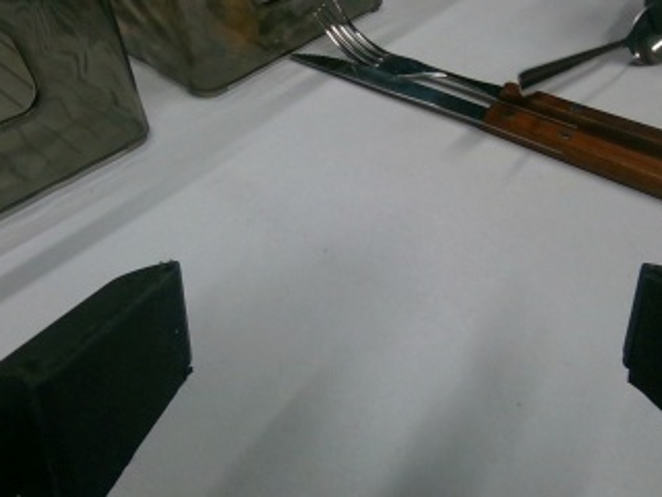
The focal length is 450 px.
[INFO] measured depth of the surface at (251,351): 0.14 metres
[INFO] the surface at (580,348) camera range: 0.15 metres
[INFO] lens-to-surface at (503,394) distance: 0.14 metres
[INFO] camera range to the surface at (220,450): 0.12 metres
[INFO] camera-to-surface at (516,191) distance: 0.19 metres
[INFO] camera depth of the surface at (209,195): 0.18 metres
